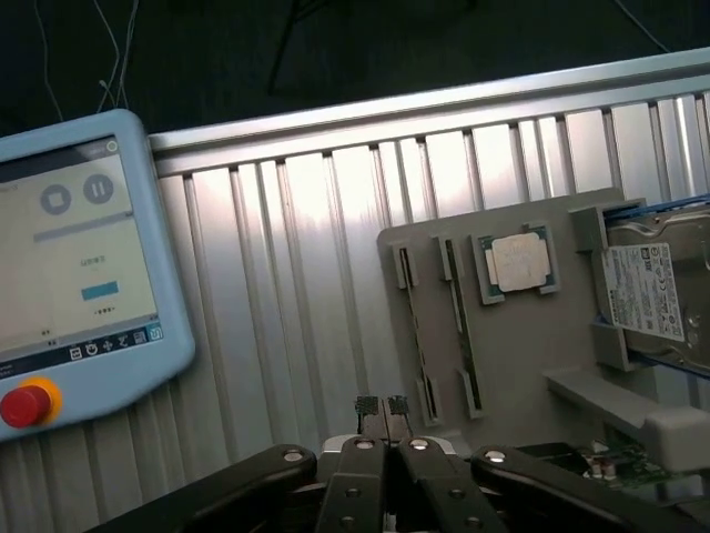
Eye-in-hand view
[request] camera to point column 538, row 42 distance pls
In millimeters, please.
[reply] Its depth is about 1185 millimeters.
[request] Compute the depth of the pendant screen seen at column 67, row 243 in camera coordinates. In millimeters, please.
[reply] 340 millimeters from the camera.
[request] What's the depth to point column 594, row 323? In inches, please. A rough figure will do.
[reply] 14 inches.
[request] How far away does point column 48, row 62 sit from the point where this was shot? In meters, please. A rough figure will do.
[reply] It's about 1.21 meters away.
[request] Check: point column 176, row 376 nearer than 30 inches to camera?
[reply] Yep.
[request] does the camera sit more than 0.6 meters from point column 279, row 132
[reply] Nope.
